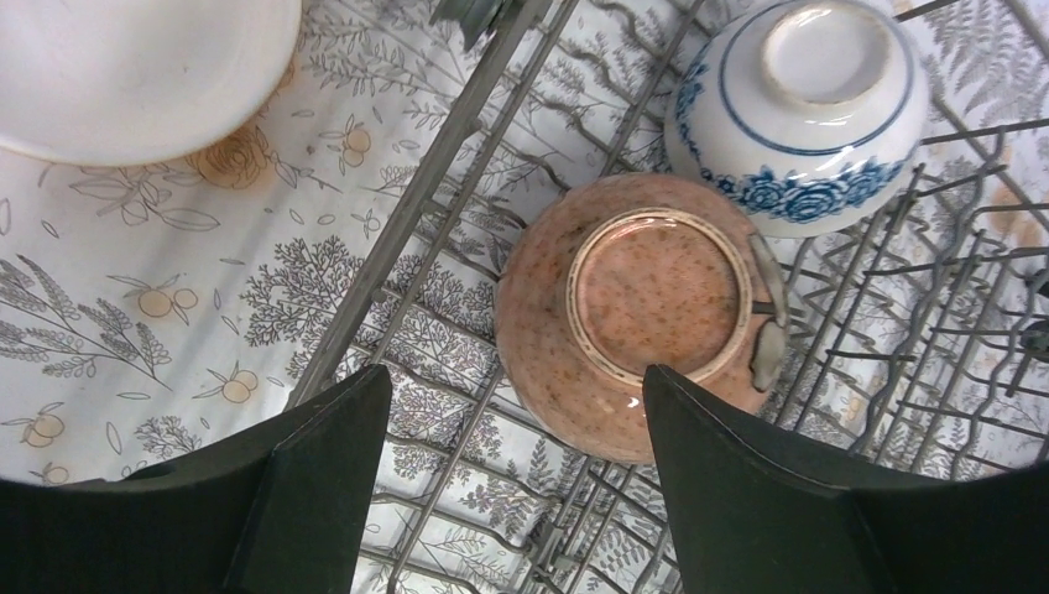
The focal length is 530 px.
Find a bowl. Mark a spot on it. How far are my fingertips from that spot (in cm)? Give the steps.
Where the fingertips would meet: at (519, 370), depth: about 14.9 cm
Bowl: at (796, 120), depth: about 21.7 cm
Forward = object depth - fingertip depth = 21.7 - 14.9 = 6.8 cm
Right of the fingertips: about 11.3 cm
Down from the fingertips: about -9.4 cm
Total distance = sqrt(forward^2 + right^2 + down^2) = sqrt(6.8^2 + 11.3^2 + (-9.4)^2) = 16.2 cm
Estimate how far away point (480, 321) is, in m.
0.263
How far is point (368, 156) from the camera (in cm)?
23.5
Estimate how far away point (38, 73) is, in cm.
17.7
